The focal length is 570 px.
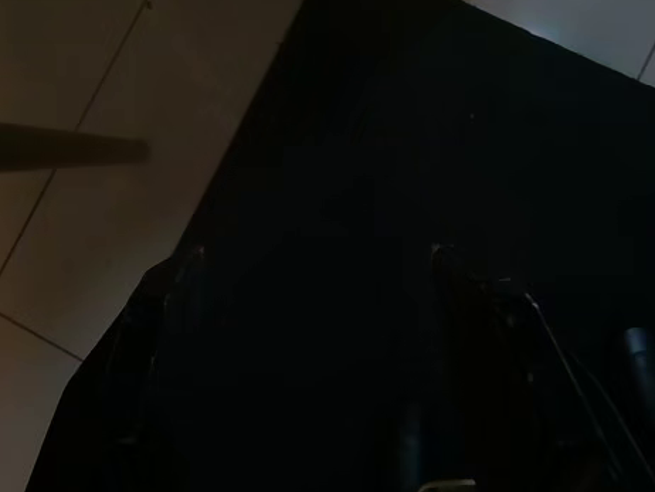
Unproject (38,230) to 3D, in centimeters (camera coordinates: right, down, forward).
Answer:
(-37.5, -2.0, 70.9)

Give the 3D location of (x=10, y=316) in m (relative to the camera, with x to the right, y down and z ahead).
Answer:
(-0.411, 0.093, 0.709)

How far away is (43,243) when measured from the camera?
0.709 metres

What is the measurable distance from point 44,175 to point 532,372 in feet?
2.483

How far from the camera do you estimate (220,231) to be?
0.691 m

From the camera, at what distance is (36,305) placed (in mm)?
709

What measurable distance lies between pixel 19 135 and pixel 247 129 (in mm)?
291

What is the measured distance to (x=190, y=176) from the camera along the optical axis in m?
0.700

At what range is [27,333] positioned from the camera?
27.87 inches

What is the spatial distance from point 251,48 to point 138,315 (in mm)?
676

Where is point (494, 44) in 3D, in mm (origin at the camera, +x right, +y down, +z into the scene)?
(198, -240, 677)

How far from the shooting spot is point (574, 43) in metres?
0.690

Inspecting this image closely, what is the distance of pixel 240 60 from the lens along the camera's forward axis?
704 millimetres

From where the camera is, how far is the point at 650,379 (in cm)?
66.0

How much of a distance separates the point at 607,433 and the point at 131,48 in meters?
0.760

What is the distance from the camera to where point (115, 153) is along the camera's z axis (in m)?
0.636
